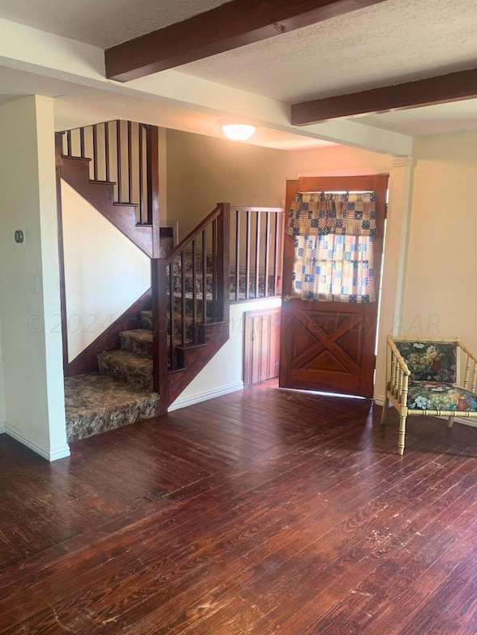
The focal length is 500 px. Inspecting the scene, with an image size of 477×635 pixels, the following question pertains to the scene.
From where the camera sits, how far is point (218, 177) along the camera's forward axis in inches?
243

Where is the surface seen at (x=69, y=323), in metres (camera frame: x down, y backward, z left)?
(0.06, -4.64, 1.58)

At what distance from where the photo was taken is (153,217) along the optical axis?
16.8ft

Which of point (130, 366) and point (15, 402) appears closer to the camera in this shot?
point (15, 402)

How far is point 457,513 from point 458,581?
0.63 m

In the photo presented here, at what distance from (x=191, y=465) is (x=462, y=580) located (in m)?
1.77

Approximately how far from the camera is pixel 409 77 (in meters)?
2.80

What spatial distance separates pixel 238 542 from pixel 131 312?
10.1ft

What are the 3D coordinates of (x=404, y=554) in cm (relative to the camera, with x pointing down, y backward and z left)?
(120, -251, -84)

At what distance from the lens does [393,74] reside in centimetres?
272

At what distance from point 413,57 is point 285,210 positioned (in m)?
2.54

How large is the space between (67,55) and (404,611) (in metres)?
2.86

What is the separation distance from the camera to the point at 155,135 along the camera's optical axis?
4901 mm

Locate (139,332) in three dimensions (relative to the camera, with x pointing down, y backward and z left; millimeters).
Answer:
(156, -4983, 998)

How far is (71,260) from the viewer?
457 centimetres

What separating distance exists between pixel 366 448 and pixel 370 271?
1710mm

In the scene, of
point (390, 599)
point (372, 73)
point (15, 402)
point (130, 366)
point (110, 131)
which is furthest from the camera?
point (110, 131)

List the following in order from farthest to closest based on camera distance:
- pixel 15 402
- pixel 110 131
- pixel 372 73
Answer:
pixel 110 131, pixel 15 402, pixel 372 73

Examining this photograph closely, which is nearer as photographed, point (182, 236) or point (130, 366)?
point (130, 366)

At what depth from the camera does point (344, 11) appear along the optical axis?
165 cm

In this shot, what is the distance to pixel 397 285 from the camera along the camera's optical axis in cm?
456

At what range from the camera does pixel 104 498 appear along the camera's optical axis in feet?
9.75

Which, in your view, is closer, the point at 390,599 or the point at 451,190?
the point at 390,599
